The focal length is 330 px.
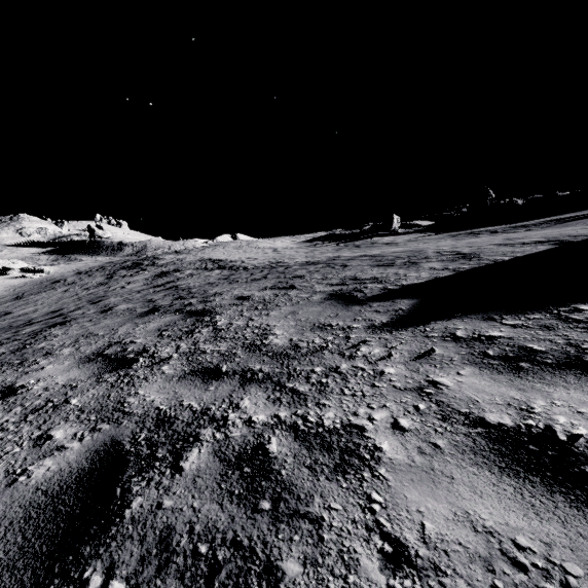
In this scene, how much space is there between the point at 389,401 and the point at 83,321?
24.1 ft

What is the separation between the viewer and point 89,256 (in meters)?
52.0

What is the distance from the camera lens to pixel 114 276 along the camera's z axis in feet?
73.8

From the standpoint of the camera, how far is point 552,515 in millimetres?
1055

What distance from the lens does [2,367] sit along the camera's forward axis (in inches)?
163

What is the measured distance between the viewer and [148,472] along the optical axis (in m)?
1.63

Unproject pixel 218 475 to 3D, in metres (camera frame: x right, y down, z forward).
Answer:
(-0.34, 0.83, 1.52)

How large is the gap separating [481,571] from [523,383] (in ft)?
4.12

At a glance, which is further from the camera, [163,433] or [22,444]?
[22,444]

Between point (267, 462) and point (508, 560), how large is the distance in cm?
97

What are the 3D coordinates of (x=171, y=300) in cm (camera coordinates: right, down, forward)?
(-305, 17, 833)

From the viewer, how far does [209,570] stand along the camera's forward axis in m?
1.08

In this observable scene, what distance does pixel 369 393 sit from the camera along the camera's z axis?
205cm

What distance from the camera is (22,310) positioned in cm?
1353

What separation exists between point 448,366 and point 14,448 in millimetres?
2812

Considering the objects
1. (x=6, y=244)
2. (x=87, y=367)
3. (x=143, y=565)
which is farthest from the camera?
(x=6, y=244)

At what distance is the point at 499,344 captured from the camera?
2.44 m

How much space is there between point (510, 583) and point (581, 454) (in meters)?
0.70

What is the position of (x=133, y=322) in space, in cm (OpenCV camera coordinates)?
(-282, 50, 588)

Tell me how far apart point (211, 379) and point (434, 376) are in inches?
66.3

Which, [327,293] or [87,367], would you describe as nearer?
[87,367]

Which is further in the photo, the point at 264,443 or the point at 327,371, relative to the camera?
the point at 327,371

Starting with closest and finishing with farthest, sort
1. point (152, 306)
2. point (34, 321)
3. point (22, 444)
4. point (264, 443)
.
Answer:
1. point (264, 443)
2. point (22, 444)
3. point (152, 306)
4. point (34, 321)
